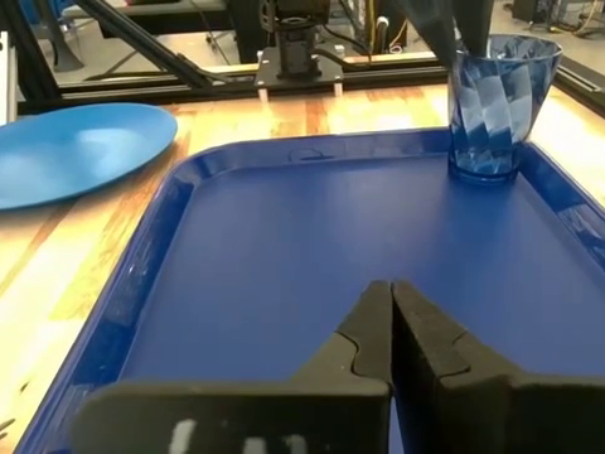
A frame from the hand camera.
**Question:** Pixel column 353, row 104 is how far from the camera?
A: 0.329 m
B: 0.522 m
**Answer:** B

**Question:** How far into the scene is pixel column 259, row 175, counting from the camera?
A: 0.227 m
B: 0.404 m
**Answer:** B

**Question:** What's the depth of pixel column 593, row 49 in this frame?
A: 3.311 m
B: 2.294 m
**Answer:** B

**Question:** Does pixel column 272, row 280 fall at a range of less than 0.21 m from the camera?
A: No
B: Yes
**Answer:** A

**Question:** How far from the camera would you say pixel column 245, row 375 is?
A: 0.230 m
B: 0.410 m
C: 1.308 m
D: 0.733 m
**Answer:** A

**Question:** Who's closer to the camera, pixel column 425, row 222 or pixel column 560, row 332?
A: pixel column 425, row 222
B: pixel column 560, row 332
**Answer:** B

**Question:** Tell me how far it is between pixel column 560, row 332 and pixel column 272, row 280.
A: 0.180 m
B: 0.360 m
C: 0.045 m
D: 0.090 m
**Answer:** A

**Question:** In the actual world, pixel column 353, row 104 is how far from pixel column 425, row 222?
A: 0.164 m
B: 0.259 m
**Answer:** B

